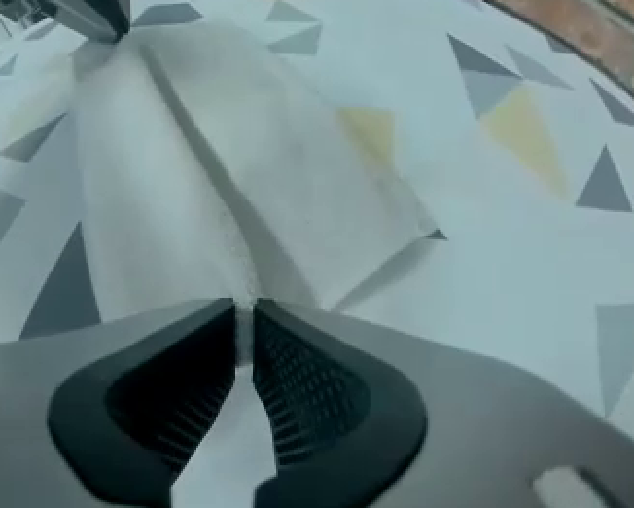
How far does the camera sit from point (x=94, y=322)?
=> ~13.2 cm.
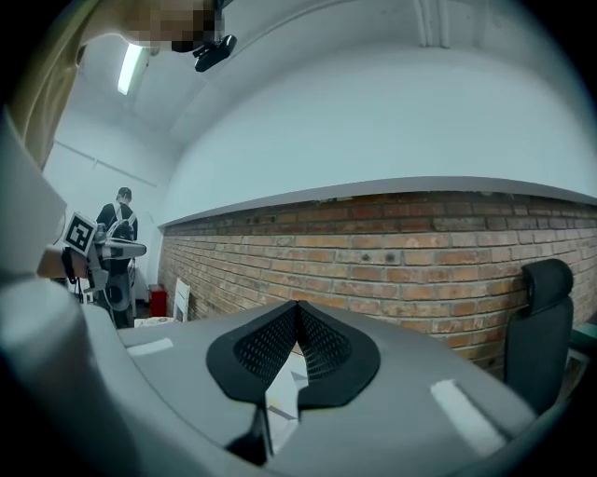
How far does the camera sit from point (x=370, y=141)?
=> ~41.2 cm.
